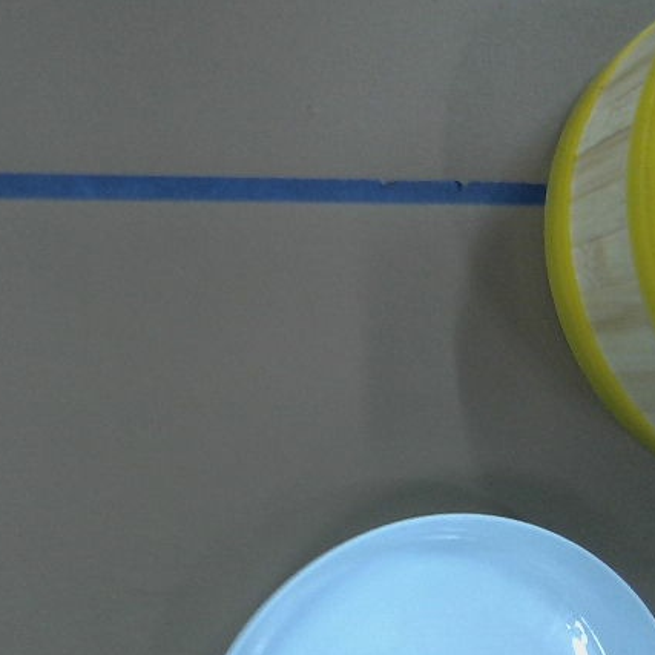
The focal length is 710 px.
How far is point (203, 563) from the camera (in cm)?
26.4
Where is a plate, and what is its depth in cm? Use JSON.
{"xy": [467, 617], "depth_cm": 27.0}
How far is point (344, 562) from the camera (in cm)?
25.4
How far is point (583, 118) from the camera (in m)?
0.277
